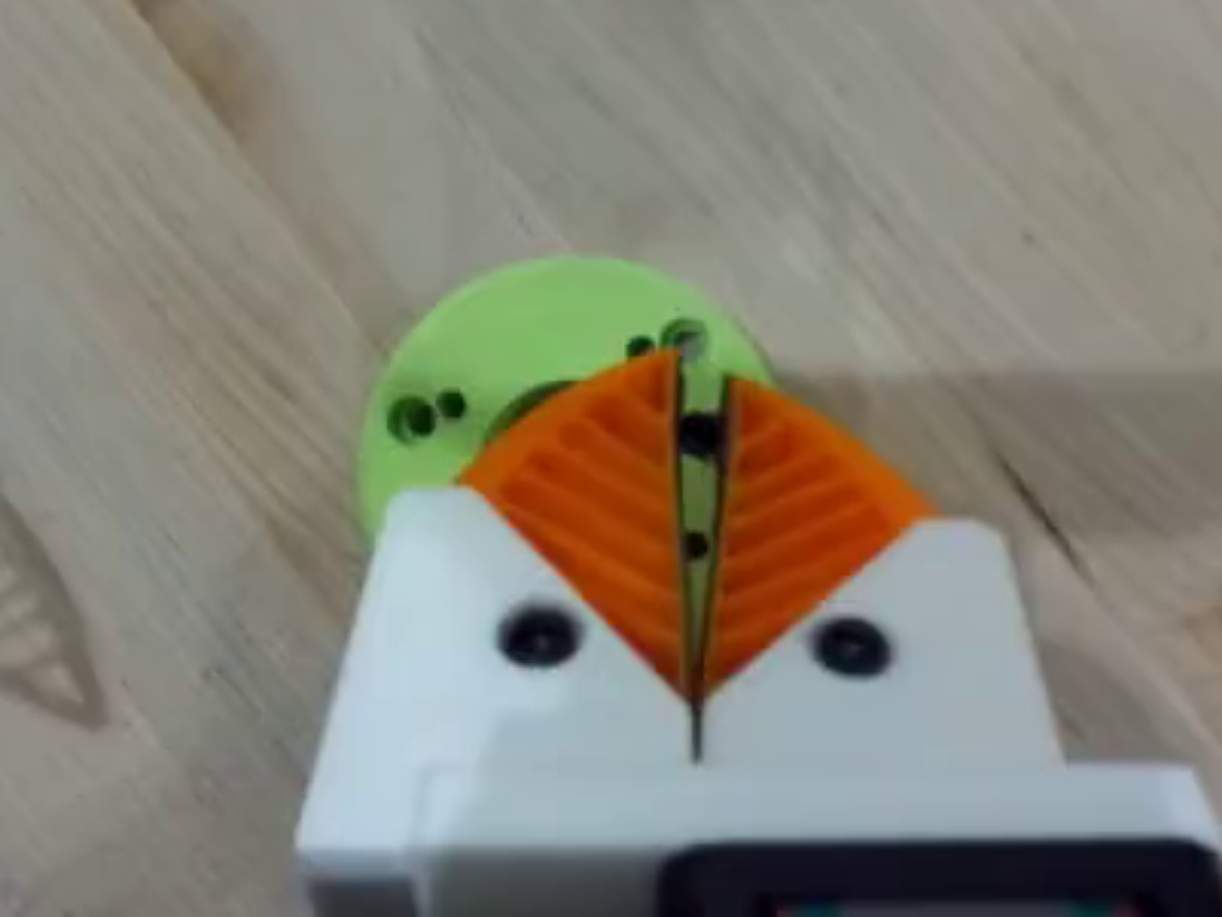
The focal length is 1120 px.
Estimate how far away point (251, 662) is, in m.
0.24
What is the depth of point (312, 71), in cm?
25.6
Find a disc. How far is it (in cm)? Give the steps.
Position in the image: (550, 318)
Endpoints: (363, 430), (701, 299)
Apparent size = √((701 − 363)² + (430 − 299)²) = 362 px
True size ≈ 7.4 cm
Depth = focal length × true size / apparent size = 1120 × 7.4 / 362 = 22.9 cm
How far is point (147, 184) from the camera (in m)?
0.26
